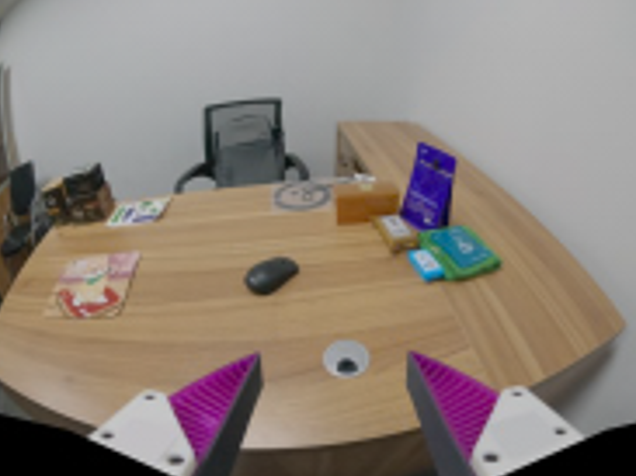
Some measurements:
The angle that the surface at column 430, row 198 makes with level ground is 79 degrees.
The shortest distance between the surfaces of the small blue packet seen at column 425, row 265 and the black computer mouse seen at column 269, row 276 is 0.23 meters.
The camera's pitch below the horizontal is 36 degrees.
